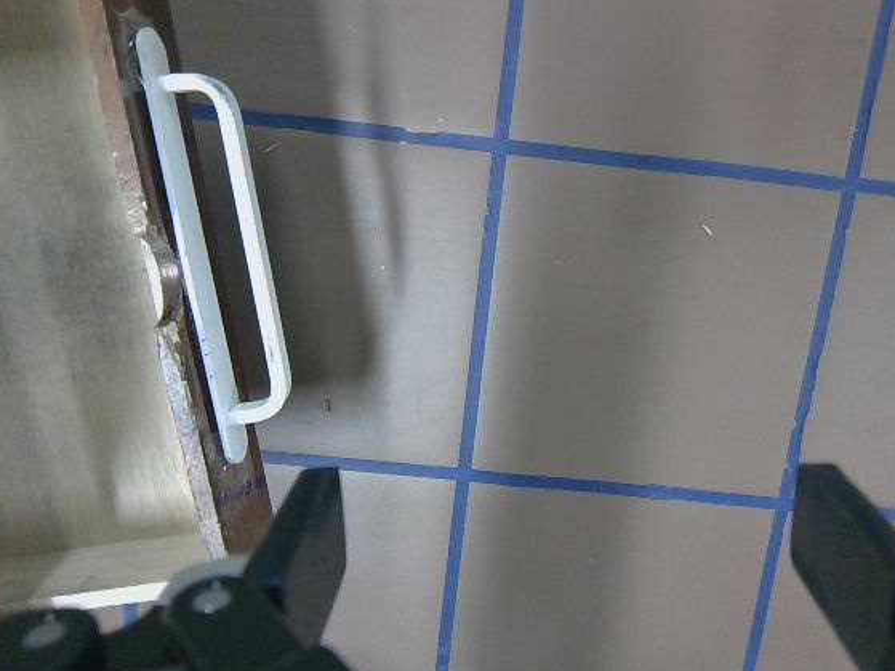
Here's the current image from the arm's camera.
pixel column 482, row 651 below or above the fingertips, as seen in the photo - below
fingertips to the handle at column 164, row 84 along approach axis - 195 millimetres
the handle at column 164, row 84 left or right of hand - left
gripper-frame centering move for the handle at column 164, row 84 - left by 171 millimetres and up by 97 millimetres
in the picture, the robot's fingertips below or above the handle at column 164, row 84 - below
